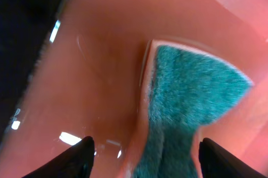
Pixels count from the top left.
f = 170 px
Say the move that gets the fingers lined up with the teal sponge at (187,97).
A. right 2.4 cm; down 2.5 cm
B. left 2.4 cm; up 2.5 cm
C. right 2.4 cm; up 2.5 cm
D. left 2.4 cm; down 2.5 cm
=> C
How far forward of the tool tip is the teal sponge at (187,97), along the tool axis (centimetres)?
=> 1.3 cm.
